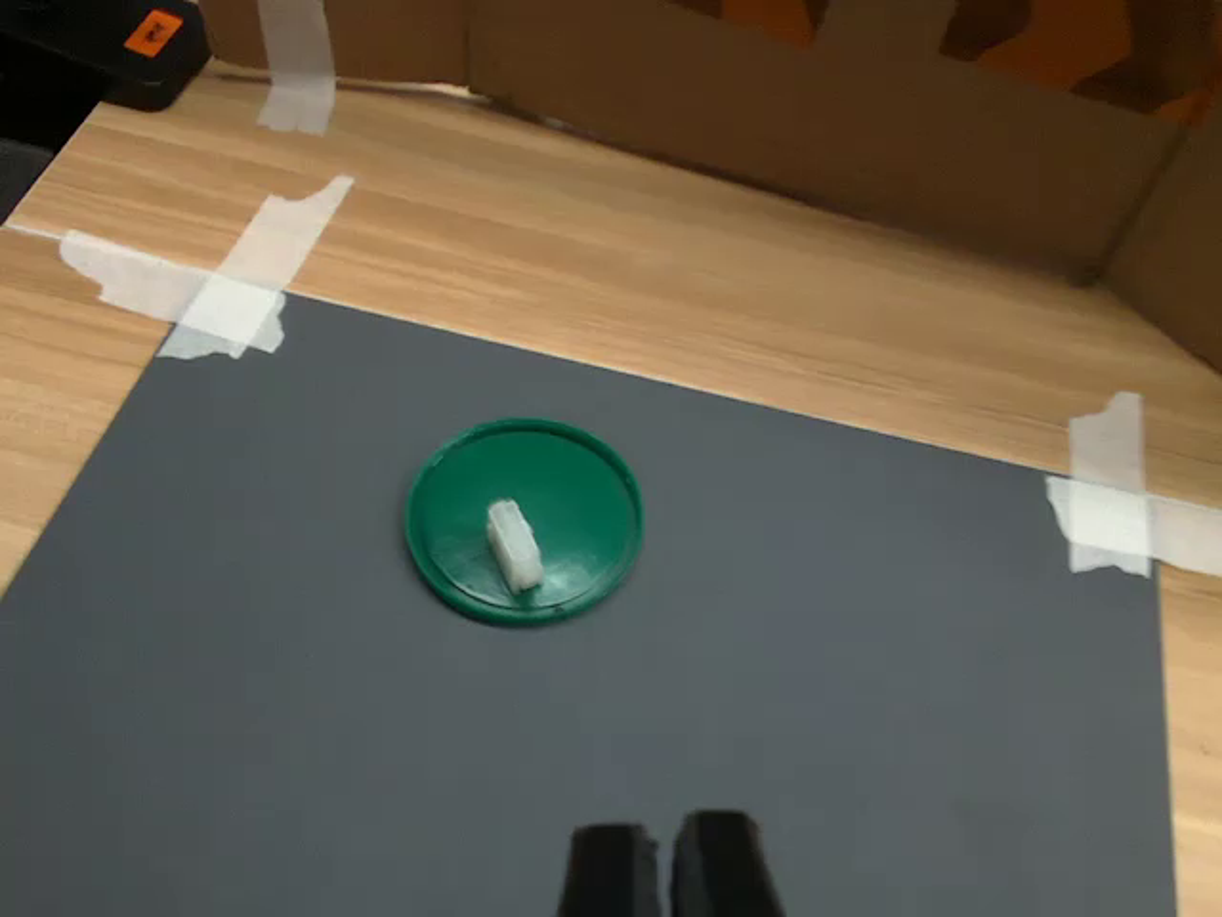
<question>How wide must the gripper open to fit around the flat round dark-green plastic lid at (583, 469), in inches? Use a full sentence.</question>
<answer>Width-wise, the flat round dark-green plastic lid at (583, 469) comes in at 3.5 in.</answer>
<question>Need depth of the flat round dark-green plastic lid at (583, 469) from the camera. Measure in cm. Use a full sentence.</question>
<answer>Looking through the camera, the flat round dark-green plastic lid at (583, 469) is about 45.2 cm away.</answer>
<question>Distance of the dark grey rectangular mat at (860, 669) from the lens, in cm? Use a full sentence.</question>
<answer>The distance from the camera to the dark grey rectangular mat at (860, 669) is 41.5 cm.</answer>
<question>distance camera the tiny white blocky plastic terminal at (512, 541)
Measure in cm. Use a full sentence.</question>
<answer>The distance between the lens and the tiny white blocky plastic terminal at (512, 541) is 40.6 cm.</answer>
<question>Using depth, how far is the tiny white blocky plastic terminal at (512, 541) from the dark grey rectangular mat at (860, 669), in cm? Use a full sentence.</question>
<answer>A straight line from the tiny white blocky plastic terminal at (512, 541) to the dark grey rectangular mat at (860, 669) would be 13.2 cm long.</answer>
